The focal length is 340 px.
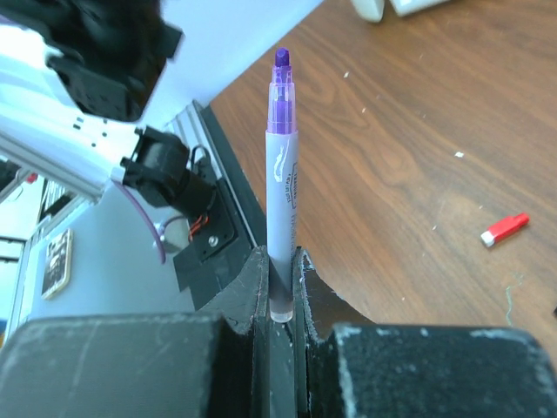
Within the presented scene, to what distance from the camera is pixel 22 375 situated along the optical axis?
31 mm

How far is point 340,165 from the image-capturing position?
44.6 centimetres

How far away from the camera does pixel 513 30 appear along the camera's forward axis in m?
0.401

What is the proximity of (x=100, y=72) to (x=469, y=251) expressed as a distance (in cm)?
35.4

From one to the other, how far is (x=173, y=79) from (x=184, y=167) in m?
0.312

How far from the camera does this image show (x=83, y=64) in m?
0.262

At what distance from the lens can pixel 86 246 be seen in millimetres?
698

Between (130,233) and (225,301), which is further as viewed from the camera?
(130,233)

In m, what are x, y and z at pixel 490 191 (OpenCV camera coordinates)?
(0.201, -0.023, 0.333)

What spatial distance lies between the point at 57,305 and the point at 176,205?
377 mm

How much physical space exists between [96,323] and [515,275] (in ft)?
1.109

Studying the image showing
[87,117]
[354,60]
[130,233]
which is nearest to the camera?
[87,117]

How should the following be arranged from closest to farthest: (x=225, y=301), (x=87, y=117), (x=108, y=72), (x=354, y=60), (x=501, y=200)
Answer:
(x=225, y=301) < (x=108, y=72) < (x=501, y=200) < (x=87, y=117) < (x=354, y=60)

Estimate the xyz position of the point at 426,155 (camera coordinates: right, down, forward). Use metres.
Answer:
(0.161, -0.067, 0.387)

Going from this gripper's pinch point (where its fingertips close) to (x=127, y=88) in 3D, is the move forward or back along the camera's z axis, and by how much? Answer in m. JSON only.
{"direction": "forward", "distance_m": 0.127}

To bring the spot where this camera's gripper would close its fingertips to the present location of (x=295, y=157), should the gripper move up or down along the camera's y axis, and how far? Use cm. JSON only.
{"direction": "up", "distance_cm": 3.7}

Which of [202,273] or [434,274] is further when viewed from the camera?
[202,273]

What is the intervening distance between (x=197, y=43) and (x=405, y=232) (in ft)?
1.767

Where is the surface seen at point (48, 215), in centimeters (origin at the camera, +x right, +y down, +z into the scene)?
(-71.2, 0.4, 101.6)

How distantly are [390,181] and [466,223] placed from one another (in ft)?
0.321

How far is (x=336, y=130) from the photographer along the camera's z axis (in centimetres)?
47.9

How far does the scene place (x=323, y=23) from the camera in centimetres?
61.6

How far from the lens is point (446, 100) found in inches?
15.98

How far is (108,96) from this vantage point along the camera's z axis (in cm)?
28.5

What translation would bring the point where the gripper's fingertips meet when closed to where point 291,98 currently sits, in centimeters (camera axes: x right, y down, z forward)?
(0.3, -5.5, -4.1)

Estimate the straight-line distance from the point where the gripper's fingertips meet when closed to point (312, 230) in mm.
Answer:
277

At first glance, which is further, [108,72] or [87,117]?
[87,117]
